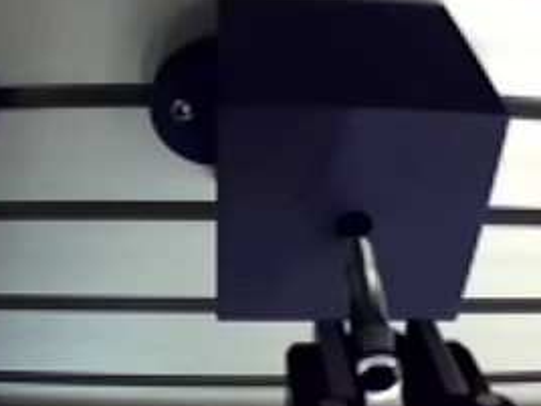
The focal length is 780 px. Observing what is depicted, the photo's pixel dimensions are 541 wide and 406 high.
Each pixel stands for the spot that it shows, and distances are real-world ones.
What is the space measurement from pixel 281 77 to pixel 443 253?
68 mm

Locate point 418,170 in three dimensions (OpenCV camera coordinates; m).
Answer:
(0.039, -0.009, 0.200)

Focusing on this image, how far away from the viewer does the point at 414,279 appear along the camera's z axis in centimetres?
22.3

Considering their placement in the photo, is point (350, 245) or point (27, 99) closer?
point (350, 245)

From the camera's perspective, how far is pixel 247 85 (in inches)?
7.67

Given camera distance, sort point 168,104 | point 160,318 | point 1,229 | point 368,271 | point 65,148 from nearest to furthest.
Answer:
point 368,271 → point 168,104 → point 65,148 → point 1,229 → point 160,318

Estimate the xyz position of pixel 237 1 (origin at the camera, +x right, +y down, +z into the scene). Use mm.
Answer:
(-10, -64, 239)

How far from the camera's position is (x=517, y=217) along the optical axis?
1.000 feet

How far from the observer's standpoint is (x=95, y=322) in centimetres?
32.8

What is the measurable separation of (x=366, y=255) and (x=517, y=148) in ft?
0.375

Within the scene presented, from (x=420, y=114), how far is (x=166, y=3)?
9.7 cm

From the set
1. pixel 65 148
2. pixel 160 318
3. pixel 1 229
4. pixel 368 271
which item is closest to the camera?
pixel 368 271

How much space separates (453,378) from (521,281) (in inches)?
7.52

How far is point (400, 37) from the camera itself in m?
0.223

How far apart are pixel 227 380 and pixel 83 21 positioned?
18.4 centimetres

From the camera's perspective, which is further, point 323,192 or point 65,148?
point 65,148

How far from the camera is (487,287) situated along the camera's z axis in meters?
0.325

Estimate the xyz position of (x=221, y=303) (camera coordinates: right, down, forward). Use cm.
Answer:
(-1.4, 2.9, 22.5)

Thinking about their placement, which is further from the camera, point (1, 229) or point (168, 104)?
point (1, 229)

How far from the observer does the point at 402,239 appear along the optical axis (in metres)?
0.214

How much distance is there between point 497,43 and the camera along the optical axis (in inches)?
10.02

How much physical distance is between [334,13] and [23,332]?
0.198 m

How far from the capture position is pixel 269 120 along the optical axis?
7.46 inches
